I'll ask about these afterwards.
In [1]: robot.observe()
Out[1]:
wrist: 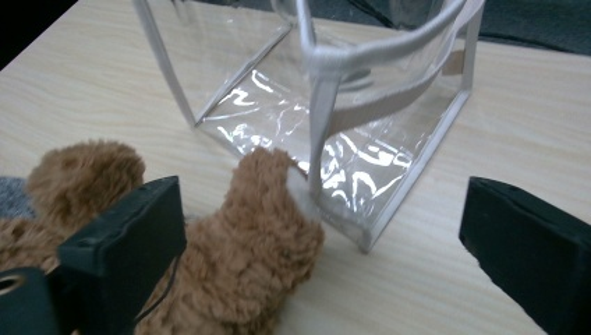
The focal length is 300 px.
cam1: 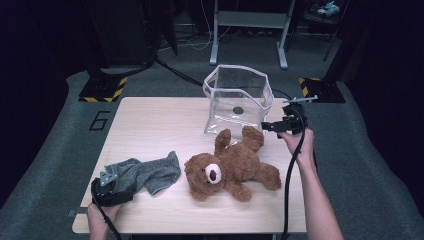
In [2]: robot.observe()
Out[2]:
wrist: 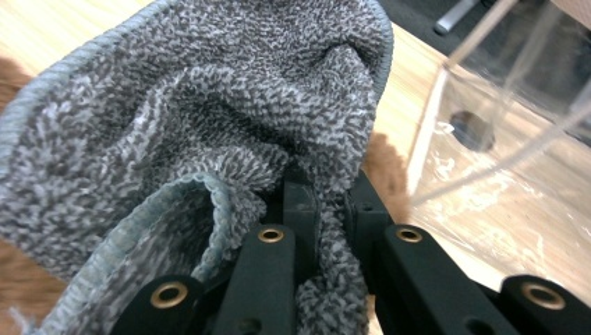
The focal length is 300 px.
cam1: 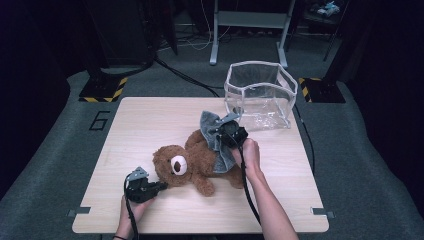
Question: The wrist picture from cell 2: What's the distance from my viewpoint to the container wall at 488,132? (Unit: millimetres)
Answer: About 313 mm.

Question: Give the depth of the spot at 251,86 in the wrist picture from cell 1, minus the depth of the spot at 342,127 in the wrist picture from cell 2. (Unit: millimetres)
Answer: 287 mm.

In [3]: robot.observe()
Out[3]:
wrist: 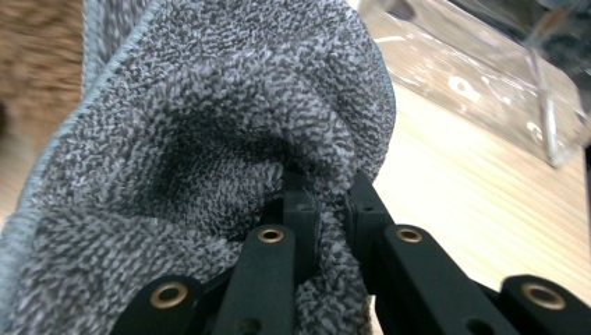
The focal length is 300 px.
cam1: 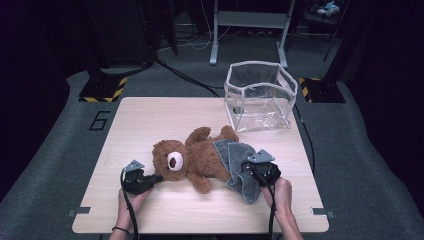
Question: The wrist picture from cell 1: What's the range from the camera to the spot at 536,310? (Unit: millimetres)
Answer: About 68 mm.

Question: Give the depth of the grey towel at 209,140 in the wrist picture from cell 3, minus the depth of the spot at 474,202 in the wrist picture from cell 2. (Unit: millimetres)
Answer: -171 mm.

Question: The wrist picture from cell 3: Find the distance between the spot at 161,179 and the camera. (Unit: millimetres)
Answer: About 97 mm.

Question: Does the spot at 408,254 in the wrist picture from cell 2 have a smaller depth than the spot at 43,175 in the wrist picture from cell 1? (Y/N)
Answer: Y.

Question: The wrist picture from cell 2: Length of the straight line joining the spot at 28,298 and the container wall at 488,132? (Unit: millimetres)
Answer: About 398 mm.

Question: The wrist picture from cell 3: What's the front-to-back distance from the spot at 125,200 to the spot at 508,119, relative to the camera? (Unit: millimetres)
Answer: About 217 mm.

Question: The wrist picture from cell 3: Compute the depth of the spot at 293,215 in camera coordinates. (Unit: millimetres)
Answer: About 78 mm.

